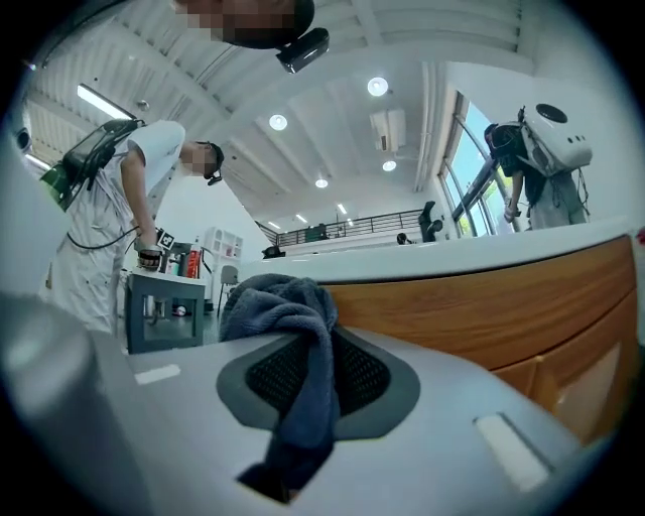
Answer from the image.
* **lens-to-surface at (x=408, y=177) distance (centimetres):** 626
* **front-most of the surface at (x=257, y=249), the surface at (x=384, y=233):** surface at (x=257, y=249)
* **the surface at (x=360, y=118) depth (centimetres):** 424
